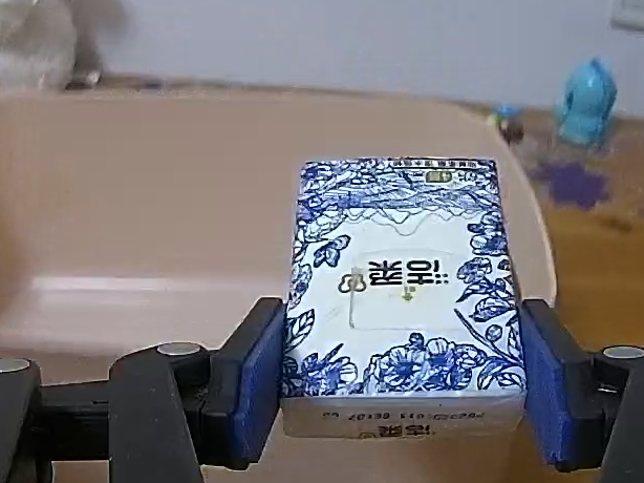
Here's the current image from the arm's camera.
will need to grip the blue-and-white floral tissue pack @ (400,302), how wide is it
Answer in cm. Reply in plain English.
Somewhere near 4.1 centimeters.
